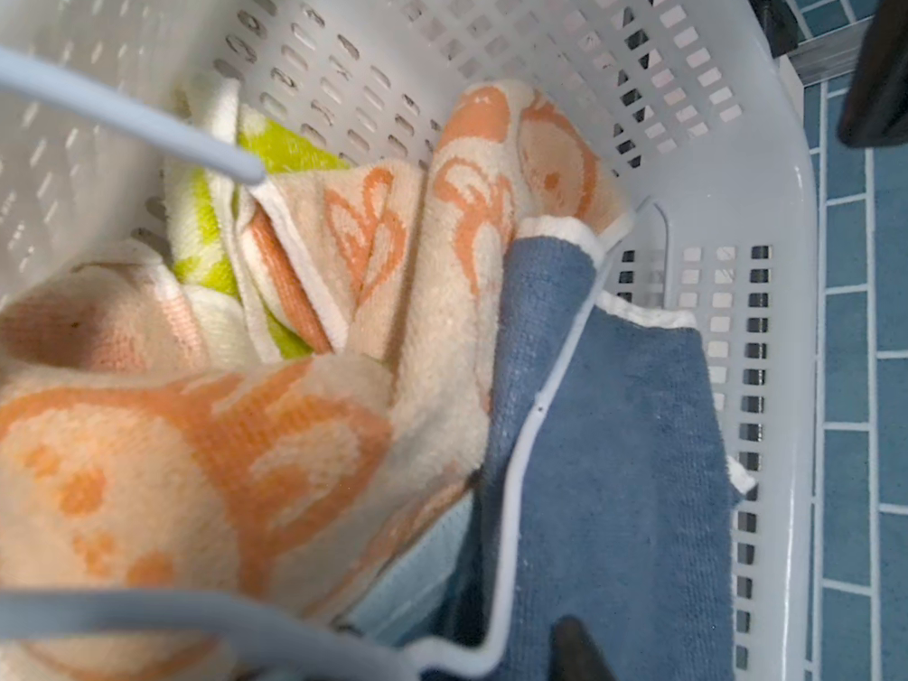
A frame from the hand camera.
**how much further does the gripper need to advance to be level with the towels seen at (176, 468)
Tell me briefly.**
0.8 cm ahead.

**Looking through the gripper camera, what's the vertical distance between the gripper's aim line and the towels seen at (176, 468)? Answer in a sentence.**
Jog 2.6 cm up.

**If I wanted my jaws lined up with the towels seen at (176, 468), how far would I slide sideways? Answer in a sentence.**
My estimate is 4.0 cm left.

